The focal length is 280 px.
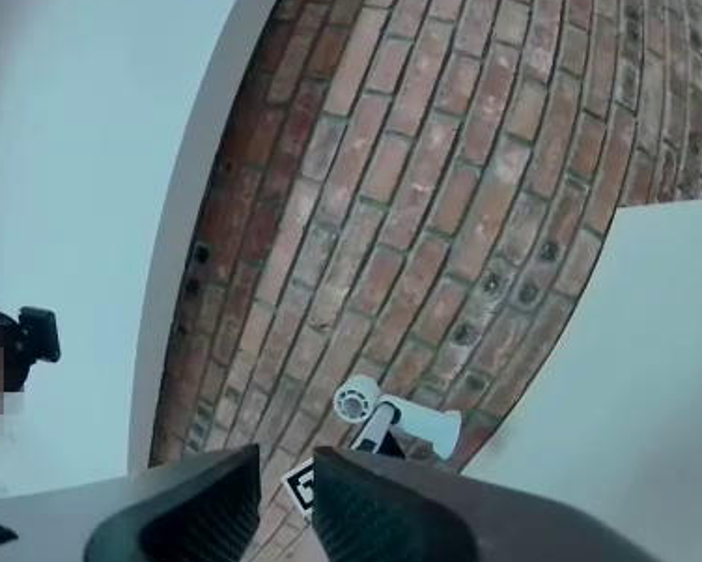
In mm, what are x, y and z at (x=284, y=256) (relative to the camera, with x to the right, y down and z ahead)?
(-116, -44, 491)

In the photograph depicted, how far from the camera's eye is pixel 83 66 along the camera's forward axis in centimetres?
34.6

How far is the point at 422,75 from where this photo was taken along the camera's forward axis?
1.376 feet

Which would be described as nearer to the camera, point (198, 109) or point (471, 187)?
point (198, 109)

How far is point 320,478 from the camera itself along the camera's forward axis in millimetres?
92

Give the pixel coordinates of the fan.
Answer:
[394, 421]

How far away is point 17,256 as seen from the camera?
44.5 cm

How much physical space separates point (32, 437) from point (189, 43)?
4.907ft

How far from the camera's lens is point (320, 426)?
0.52 meters

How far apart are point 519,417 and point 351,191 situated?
470mm

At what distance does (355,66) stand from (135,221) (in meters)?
0.46

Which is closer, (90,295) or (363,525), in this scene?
(363,525)

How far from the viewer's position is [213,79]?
35.0cm

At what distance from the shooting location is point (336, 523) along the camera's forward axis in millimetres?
80

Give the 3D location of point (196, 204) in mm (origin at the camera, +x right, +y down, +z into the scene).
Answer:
(-266, -142, 443)

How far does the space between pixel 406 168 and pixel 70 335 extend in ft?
2.57

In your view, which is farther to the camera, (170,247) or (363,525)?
(170,247)

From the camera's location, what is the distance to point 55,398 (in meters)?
0.49
